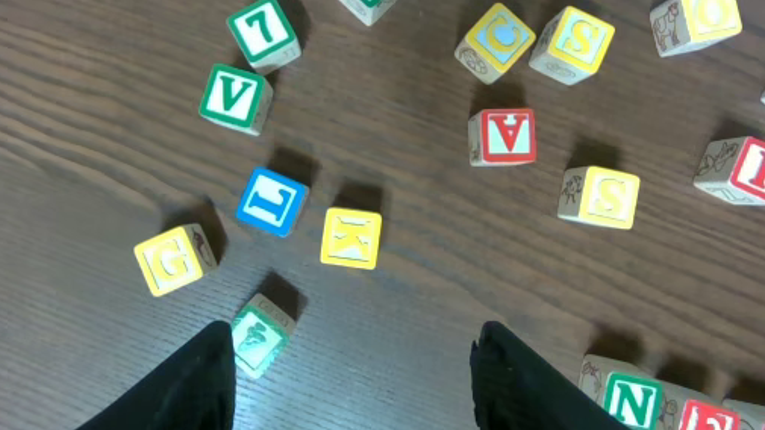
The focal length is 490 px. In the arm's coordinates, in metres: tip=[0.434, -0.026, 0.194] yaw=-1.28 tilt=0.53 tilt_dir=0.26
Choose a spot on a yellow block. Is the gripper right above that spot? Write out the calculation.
Yellow block: at (352, 226)
Where the gripper would land: (341, 262)
Offset right in the image: about 0.006 m
Offset up in the image: about 0.019 m
Image right, in the arm's axes = (cos(yaw), sin(yaw)) = (cos(-1.28), sin(-1.28)) = (0.287, -0.958)
Image up, in the arm's axes = (-sin(yaw), cos(yaw)) = (0.958, 0.287)
Move = offset right * image right + offset up * image up = 0.006 * (0.287, -0.958) + 0.019 * (0.958, 0.287) = (0.020, 0.000) m
Goal = tip + move = (0.434, -0.026) + (0.020, 0.000) = (0.454, -0.026) m
Length of the move = sqrt(0.020^2 + 0.000^2) = 0.02000 m
Lined up (within 0.02 m)? 0.02000 >= 0.02, so no
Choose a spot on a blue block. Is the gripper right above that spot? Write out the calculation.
Blue block: at (274, 197)
Where the gripper would land: (341, 262)
Offset right in the image: about -0.037 m
Offset up in the image: about 0.034 m
Image right, in the arm's axes = (cos(yaw), sin(yaw)) = (cos(-1.28), sin(-1.28)) = (0.287, -0.958)
Image up, in the arm's axes = (-sin(yaw), cos(yaw)) = (0.958, 0.287)
Move = offset right * image right + offset up * image up = -0.037 * (0.287, -0.958) + 0.034 * (0.958, 0.287) = (0.022, 0.045) m
Goal = tip + move = (0.434, -0.026) + (0.022, 0.045) = (0.456, 0.019) m
Length of the move = sqrt(0.022^2 + 0.045^2) = 0.050 m
Lined up (within 0.02 m)? 0.050 >= 0.02, so no
